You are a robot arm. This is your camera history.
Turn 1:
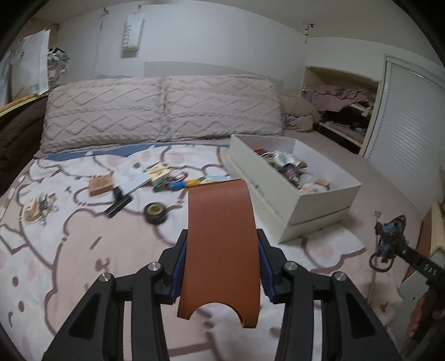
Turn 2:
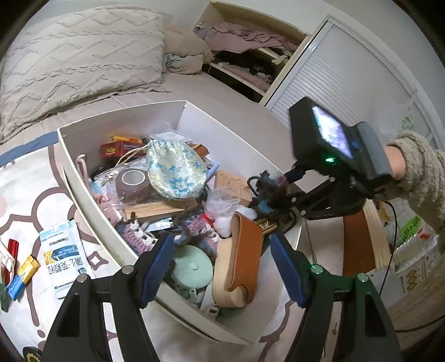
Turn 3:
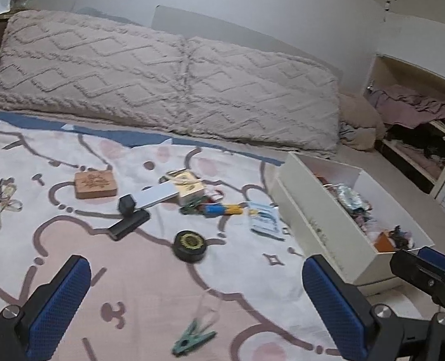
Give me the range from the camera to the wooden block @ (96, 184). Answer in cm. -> 40.6
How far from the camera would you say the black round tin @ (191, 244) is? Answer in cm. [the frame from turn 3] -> 34.9
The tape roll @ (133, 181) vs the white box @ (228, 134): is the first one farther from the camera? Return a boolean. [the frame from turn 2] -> false
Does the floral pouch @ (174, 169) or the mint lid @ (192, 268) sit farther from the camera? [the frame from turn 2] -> floral pouch
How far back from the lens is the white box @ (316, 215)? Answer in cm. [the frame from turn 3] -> 43.1
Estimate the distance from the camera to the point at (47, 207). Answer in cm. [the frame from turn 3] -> 32.9
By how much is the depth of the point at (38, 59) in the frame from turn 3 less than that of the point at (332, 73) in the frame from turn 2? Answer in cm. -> 9.6
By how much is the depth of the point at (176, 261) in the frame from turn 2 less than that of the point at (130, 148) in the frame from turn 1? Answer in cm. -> 38.2
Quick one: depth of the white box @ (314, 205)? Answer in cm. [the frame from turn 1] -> 28.3
